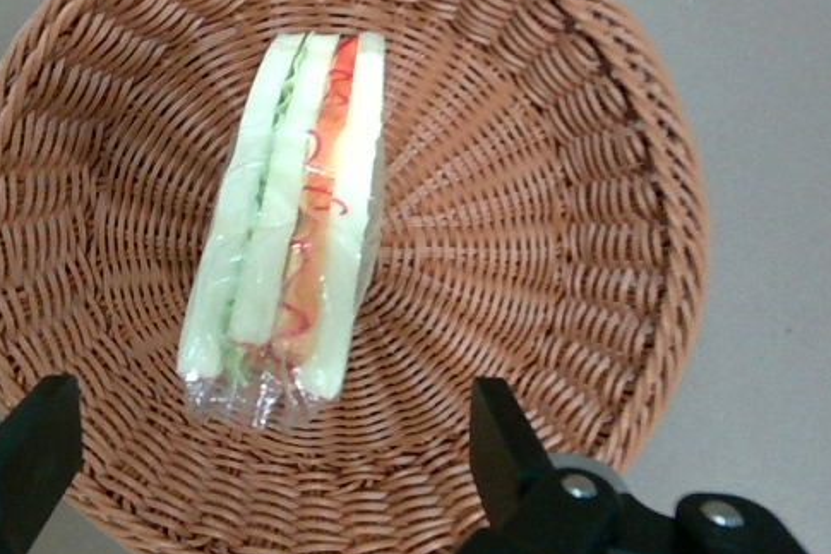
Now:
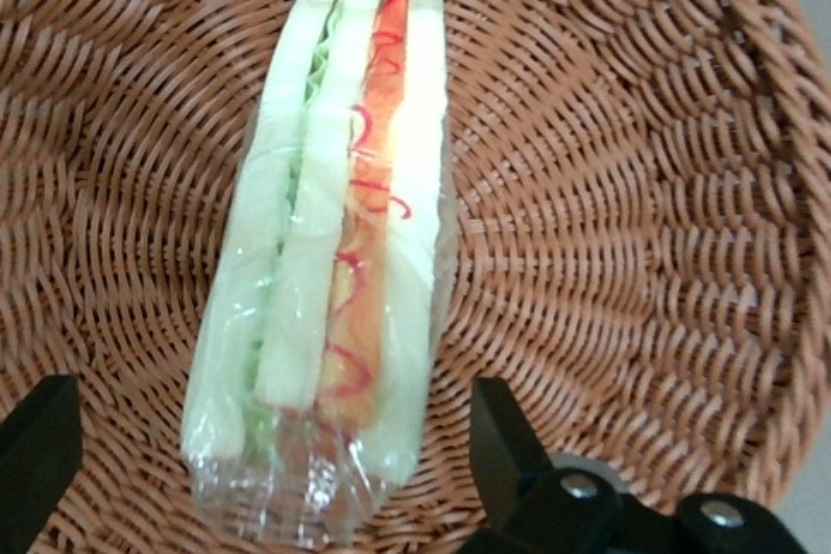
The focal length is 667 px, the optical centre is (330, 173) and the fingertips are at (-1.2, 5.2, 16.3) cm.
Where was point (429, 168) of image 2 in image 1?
[363, 178]
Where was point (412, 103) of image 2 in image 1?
[352, 128]
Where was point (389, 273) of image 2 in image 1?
[326, 253]
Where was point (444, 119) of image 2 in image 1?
[378, 140]
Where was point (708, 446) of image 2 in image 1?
[598, 397]
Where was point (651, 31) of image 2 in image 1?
[551, 68]
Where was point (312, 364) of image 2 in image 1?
[268, 315]
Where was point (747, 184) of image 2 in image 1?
[626, 189]
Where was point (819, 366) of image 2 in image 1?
[675, 330]
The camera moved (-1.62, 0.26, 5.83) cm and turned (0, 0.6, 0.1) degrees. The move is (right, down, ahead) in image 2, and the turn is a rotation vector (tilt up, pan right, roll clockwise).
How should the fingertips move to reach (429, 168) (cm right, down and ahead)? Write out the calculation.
In image 1: (363, 178)
Lens distortion: small
With the camera's turn undone = (363, 178) rotated by (0, -0.6, -0.1) degrees = (356, 178)
Shift in x = 356 − 429 = -73 px
Pixels from centre = 356 − 330 = 26 px
Depth = (focal length × move right − pixels from centre × move ahead) / shift = (667 × (-1.62) − 26 × 5.83) / (-73) = (-1080.54 − 151.58) / (-73) = -1232.12 / (-73) = 16.9 cm
Right of the camera = (x − centre x) × depth / focal length = (429 − 330) × 16.9 / 667 = 2.5 cm
Down from the camera = (y − centre y) × depth / focal length = (168 − 173) × 16.9 / 667 = -0.1 cm
From the fingertips = (right, down, depth) − fingertips = (2.5, -0.1, 16.9) − (-1.2, 5.2, 16.3) = (3.7, -5.3, 0.6) cm
Would the fingertips close on that exact spot? no
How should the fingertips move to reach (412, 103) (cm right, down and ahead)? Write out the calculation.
In image 1: (352, 128)
Lens distortion: small
With the camera's turn undone = (352, 128) rotated by (0, -0.6, -0.1) degrees = (345, 128)
Shift in x = 345 − 412 = -67 px
Pixels from centre = 345 − 330 = 15 px
Depth = (focal length × move right − pixels from centre × move ahead) / shift = (667 × (-1.62) − 15 × 5.83) / (-67) = (-1080.54 − 87.45) / (-67) = -1167.99 / (-67) = 17.4 cm
Right of the camera = (x − centre x) × depth / focal length = (412 − 330) × 17.4 / 667 = 2.1 cm
Down from the camera = (y − centre y) × depth / focal length = (103 − 173) × 17.4 / 667 = -1.8 cm
From the fingertips = (right, down, depth) − fingertips = (2.1, -1.8, 17.4) − (-1.2, 5.2, 16.3) = (3.3, -7.0, 1.1) cm
Would the fingertips close on that exact spot? no
